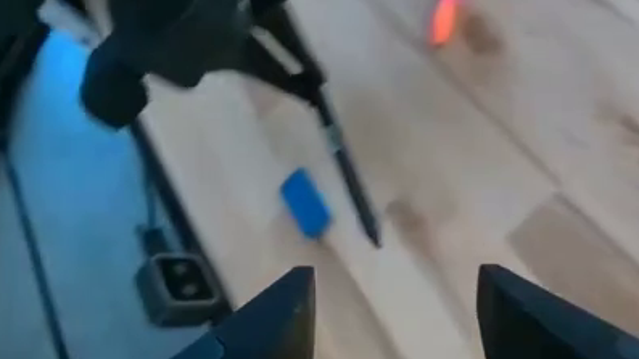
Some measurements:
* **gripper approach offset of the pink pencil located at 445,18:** 24.0 centimetres
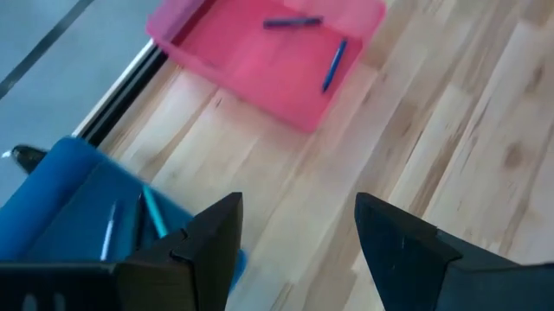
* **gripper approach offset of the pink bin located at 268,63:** 33.2 centimetres
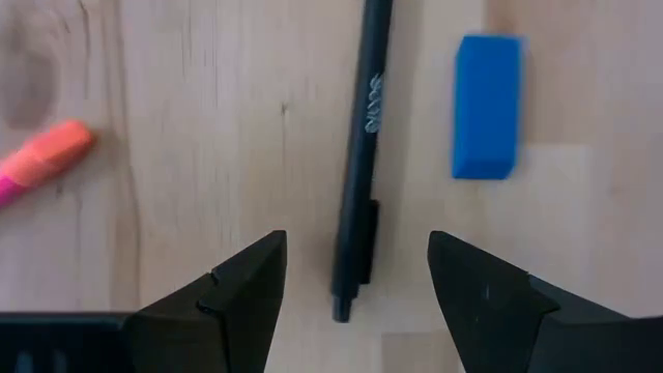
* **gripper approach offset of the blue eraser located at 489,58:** 3.2 centimetres
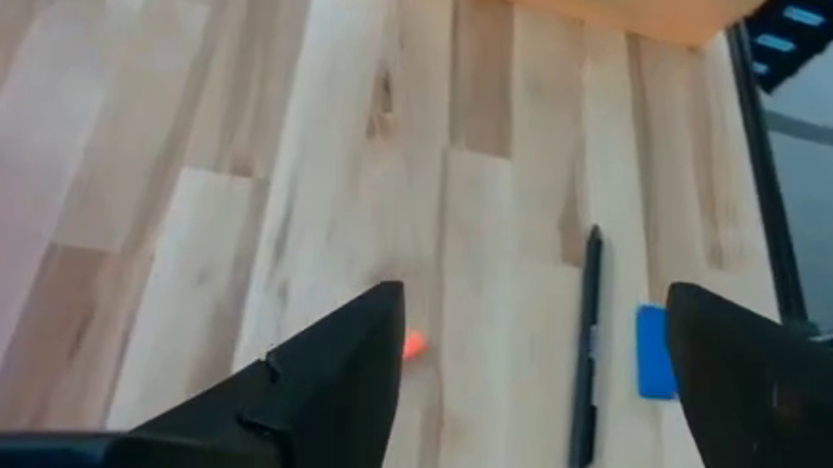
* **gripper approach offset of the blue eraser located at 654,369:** 19.8 centimetres
